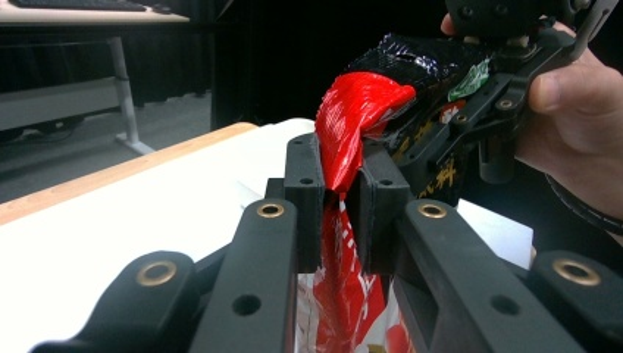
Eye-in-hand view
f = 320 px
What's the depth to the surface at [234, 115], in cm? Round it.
160
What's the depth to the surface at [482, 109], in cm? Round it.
16
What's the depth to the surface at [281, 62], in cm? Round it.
135
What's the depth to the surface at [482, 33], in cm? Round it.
19
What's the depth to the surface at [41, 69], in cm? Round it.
164
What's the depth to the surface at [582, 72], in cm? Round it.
16
